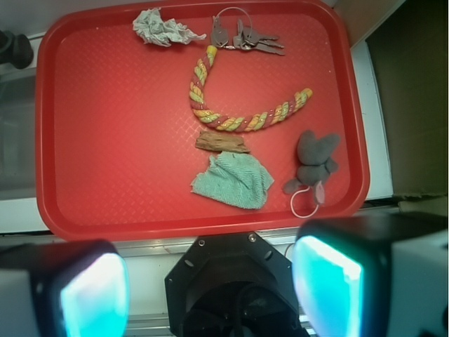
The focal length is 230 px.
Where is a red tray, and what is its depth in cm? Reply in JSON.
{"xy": [119, 161], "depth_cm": 28.6}
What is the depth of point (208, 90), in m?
0.294
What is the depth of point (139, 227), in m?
0.275
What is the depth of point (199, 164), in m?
0.287
